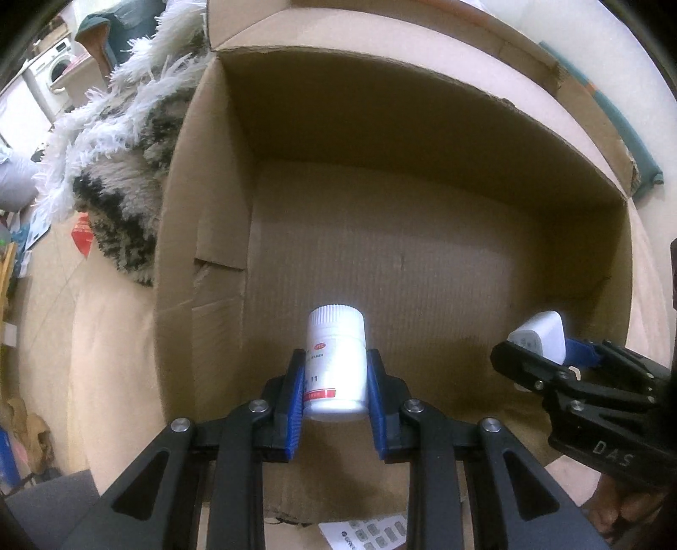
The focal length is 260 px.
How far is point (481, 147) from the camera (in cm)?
11.4
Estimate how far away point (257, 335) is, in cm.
16.8
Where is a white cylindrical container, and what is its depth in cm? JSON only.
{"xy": [334, 396], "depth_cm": 8.9}
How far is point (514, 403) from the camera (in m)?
0.183
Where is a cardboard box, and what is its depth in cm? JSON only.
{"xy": [365, 161], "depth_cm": 16.0}
